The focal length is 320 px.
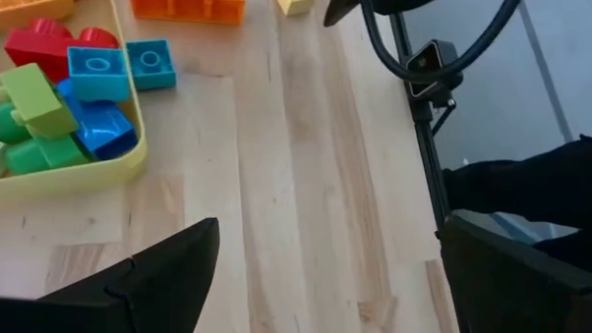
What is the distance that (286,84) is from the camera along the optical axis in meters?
0.308

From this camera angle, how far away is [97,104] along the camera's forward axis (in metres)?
0.219

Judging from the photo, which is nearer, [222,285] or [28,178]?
[28,178]

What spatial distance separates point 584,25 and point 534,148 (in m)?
1.162

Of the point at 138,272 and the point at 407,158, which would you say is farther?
the point at 407,158

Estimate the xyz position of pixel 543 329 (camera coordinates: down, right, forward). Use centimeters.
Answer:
(3.3, 5.1, 6.3)

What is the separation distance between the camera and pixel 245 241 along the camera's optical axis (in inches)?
9.87

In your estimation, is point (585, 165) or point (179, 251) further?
point (585, 165)

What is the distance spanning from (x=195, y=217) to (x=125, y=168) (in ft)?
0.200

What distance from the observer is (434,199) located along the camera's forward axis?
0.314 meters

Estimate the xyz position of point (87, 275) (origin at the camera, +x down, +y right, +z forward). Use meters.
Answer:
(0.074, -0.142, 0.214)

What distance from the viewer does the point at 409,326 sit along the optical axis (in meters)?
0.266

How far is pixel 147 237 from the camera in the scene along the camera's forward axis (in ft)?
0.760

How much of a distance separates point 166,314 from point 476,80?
184.7 cm

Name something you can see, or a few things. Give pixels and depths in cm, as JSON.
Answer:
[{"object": "blue block", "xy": [150, 62], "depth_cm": 25.9}]

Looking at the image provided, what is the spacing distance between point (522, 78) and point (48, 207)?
2106 millimetres

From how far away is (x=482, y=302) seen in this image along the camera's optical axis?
8.1cm

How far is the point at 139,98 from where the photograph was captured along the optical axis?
262mm
